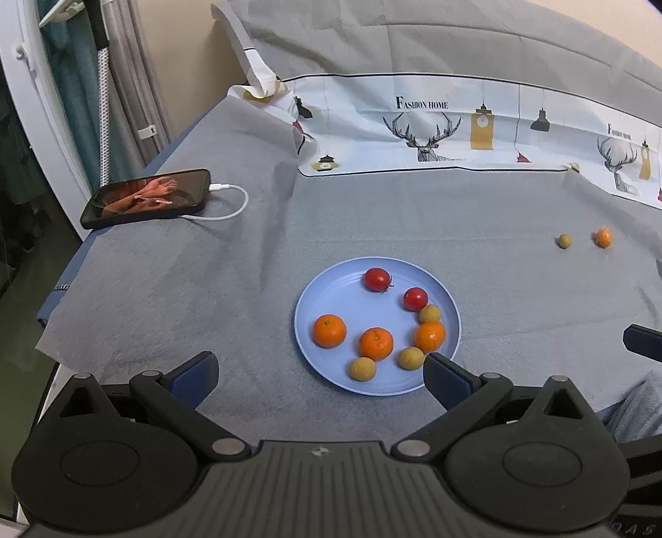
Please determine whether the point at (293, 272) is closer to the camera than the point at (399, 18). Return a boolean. true
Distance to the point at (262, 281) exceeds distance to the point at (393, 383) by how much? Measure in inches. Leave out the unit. 2.6
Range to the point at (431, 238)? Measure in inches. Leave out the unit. 19.7
